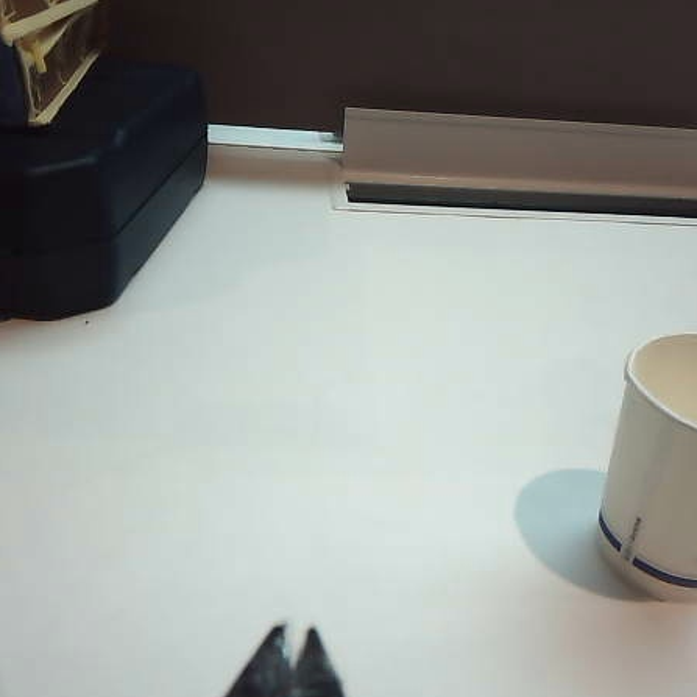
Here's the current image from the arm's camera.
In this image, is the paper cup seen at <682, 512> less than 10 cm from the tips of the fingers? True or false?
false
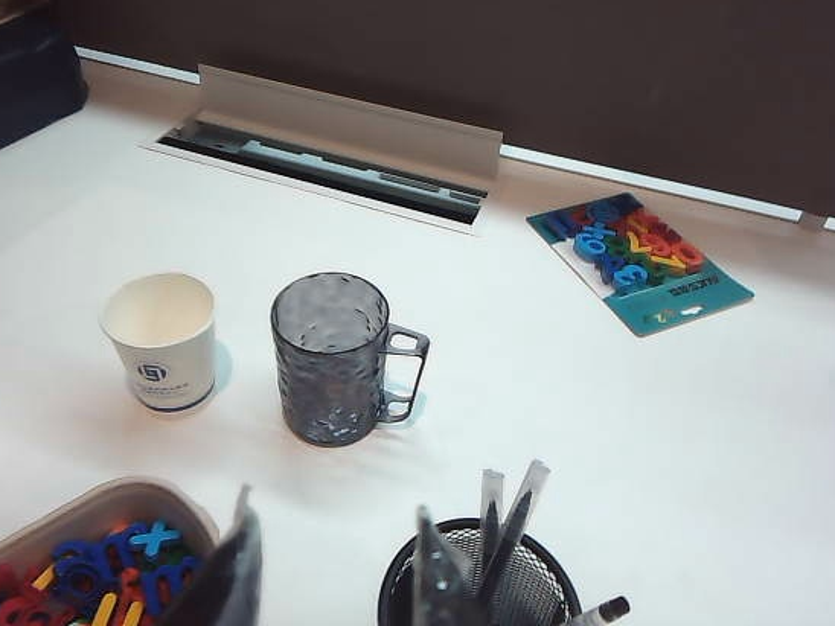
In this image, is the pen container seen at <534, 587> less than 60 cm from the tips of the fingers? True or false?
true
